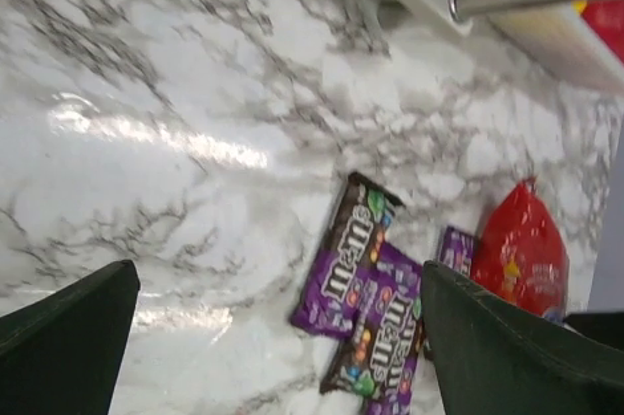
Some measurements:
The gripper must shift which way to line up with the red bag located at (521, 260), left or right?
=> Looks like right.
The gripper must shift which way to line up with the purple packet located at (345, 259), left or right?
=> Looks like right.
Question for the scene: gripper goes 32 cm ahead in its facing direction — is the red bag located at (521, 260) still beyond it? Yes or no?
=> no
Please estimate how far the purple packet located at (345, 259) lies ahead of the gripper tips along its pointing axis.
=> Approx. 13.8 cm.
